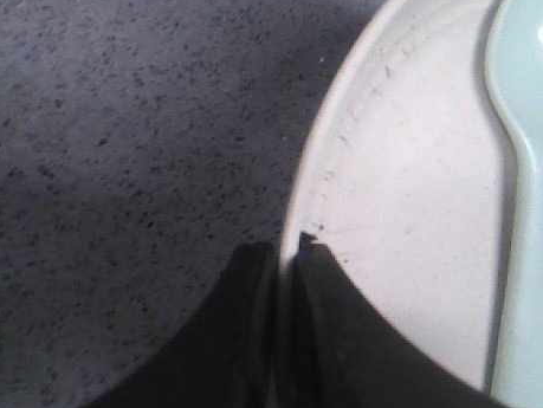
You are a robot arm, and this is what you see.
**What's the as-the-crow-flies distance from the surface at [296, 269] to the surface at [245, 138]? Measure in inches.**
5.5 in

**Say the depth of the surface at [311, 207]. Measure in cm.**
13.6 cm

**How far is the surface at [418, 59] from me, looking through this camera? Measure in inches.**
5.9 in

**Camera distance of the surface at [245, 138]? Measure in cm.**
24.5 cm

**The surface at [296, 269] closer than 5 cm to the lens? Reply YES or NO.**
NO

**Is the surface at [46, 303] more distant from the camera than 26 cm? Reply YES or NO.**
NO

